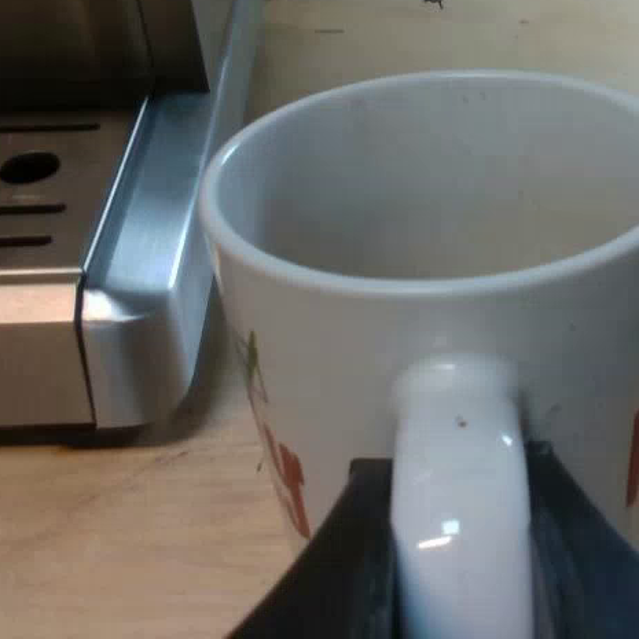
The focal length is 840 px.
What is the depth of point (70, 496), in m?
0.254
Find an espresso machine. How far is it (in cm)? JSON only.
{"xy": [120, 76], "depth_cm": 31.8}
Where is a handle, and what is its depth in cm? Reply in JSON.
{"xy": [459, 502], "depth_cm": 9.4}
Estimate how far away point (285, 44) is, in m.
0.476
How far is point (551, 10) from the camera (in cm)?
52.2
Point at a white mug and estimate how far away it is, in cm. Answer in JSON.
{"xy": [450, 248], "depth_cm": 19.0}
